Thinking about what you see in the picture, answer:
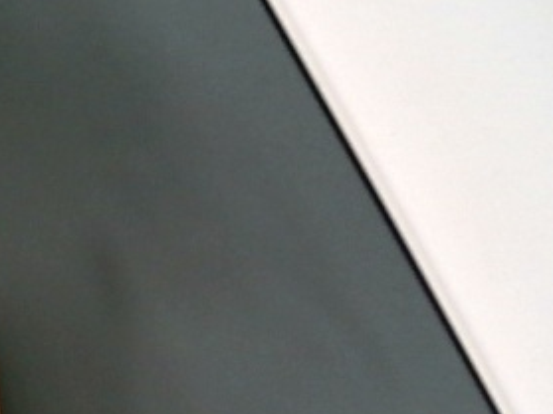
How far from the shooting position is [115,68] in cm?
37.9

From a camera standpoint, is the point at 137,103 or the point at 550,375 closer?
the point at 550,375

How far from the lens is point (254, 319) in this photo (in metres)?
0.37

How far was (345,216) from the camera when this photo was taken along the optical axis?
365 mm

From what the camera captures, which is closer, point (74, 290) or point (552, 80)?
point (552, 80)

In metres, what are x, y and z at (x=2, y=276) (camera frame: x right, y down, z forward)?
(-0.143, 0.036, 0.385)

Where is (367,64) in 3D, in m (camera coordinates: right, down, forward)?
(0.040, -0.064, 0.363)

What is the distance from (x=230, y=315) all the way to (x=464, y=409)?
0.12 m

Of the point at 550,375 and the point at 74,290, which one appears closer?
the point at 550,375

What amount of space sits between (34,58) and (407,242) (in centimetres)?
20.5

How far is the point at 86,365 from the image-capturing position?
1.244 feet

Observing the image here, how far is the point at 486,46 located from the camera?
0.36 m

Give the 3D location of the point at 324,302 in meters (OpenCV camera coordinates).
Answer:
(0.022, 0.046, 0.365)

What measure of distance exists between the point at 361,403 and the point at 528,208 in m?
0.12

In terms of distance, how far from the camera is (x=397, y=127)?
36.1 cm

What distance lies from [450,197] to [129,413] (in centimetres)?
18.7

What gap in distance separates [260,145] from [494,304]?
0.13m

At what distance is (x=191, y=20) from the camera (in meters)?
0.37

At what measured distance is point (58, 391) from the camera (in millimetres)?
381

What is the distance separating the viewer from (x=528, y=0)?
0.36 metres

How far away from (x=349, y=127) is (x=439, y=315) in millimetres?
96
